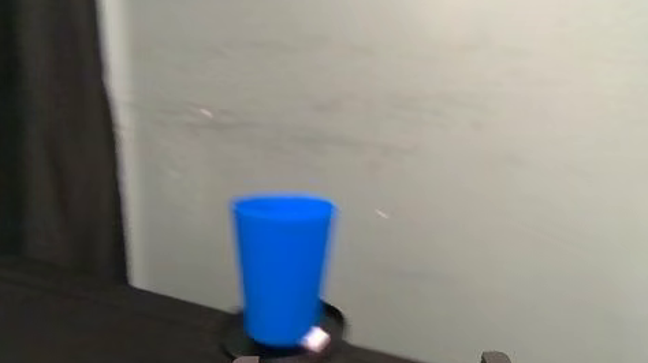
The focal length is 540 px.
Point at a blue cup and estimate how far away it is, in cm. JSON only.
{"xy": [283, 265], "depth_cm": 29.3}
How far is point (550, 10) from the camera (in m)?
0.642
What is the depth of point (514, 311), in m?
0.745
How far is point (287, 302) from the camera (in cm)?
30.4
